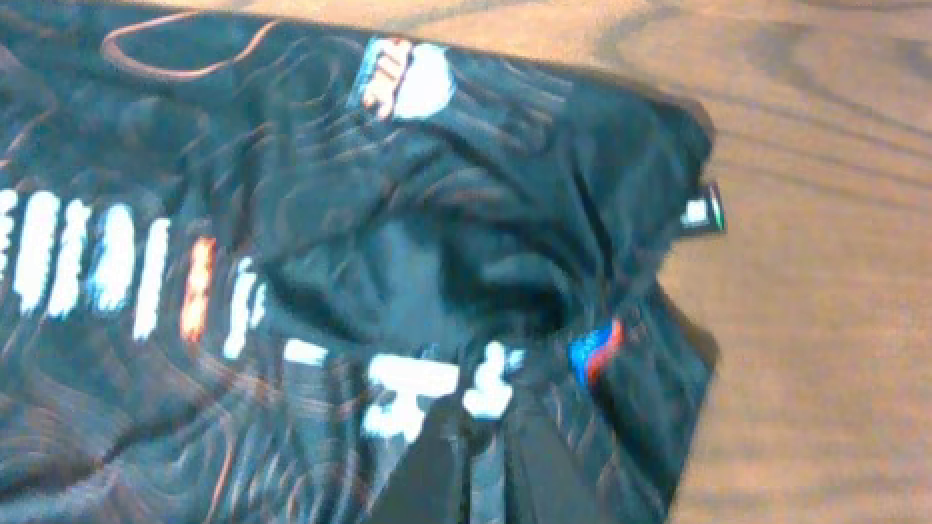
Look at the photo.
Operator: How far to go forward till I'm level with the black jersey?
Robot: around 28.0 centimetres
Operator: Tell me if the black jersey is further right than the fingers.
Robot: no
